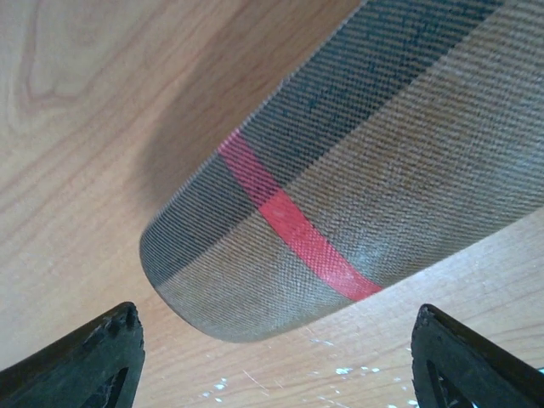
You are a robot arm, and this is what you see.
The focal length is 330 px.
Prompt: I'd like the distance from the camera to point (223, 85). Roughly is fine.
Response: 11 centimetres

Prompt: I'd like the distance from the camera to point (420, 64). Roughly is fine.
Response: 6 centimetres

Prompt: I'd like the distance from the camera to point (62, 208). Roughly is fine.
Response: 15 centimetres

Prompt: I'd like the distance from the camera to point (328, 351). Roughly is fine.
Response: 17 centimetres

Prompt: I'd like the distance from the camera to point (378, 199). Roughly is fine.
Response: 8 centimetres

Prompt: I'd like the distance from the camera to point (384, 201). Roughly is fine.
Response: 8 centimetres

